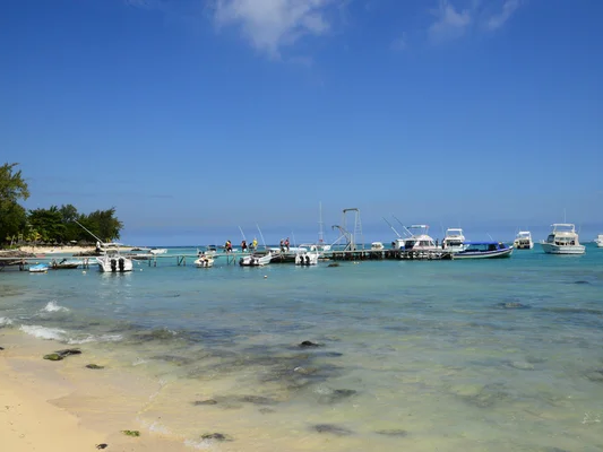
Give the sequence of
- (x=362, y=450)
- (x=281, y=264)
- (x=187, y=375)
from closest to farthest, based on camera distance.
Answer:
(x=362, y=450), (x=187, y=375), (x=281, y=264)

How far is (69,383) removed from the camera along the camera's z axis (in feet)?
33.2

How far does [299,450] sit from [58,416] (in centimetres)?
390

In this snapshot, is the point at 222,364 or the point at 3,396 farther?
the point at 222,364

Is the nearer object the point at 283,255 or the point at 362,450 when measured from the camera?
the point at 362,450

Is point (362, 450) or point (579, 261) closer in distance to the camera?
point (362, 450)

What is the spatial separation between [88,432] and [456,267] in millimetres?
53188

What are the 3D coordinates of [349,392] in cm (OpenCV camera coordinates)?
(89, 312, 955)

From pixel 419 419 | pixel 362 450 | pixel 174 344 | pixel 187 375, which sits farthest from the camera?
pixel 174 344

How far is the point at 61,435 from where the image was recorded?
280 inches

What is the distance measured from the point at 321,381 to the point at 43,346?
832cm

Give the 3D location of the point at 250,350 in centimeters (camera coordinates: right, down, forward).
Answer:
(-132, 325, 1330)

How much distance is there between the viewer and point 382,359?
12.1 meters

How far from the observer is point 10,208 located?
74.3 metres

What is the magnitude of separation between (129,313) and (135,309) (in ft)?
5.23

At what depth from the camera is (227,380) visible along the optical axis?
34.2 feet

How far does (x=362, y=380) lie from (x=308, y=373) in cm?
120

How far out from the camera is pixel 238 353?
1303cm

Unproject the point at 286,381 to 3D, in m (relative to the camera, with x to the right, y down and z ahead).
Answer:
(-0.29, 3.13, 10.29)

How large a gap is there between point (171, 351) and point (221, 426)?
235 inches

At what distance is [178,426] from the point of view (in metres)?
7.66

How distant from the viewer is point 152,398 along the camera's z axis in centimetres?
917

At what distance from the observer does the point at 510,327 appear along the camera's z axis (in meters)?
16.8
